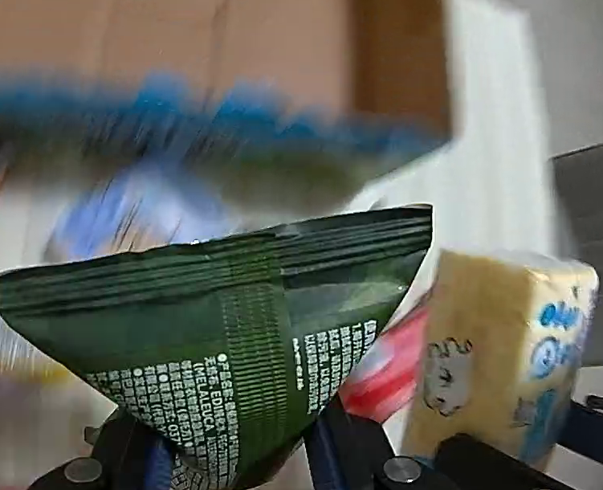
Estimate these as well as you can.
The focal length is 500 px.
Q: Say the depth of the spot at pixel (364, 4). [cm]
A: Its depth is about 33.7cm.
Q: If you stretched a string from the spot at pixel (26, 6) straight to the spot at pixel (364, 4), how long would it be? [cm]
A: Approximately 24.0cm.
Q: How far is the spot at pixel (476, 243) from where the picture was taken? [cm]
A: 36.6cm, roughly.
